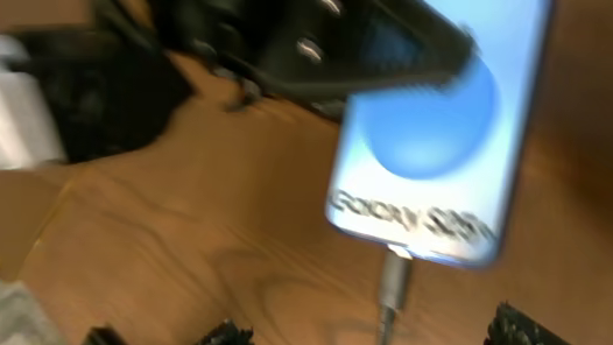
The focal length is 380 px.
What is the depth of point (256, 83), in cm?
16.1
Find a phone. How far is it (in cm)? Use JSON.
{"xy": [428, 156], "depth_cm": 14.3}
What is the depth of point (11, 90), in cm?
16.6
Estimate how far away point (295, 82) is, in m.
0.15
